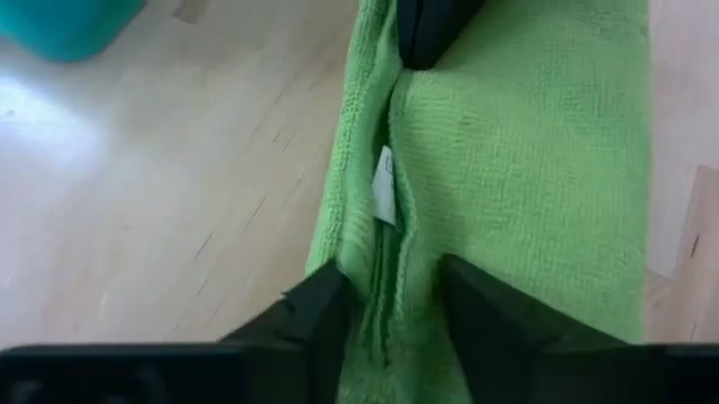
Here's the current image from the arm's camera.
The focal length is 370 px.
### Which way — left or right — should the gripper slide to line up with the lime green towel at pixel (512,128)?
Right

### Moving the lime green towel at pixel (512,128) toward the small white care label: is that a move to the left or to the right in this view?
Left

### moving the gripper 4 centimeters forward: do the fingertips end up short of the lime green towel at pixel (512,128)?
Nope

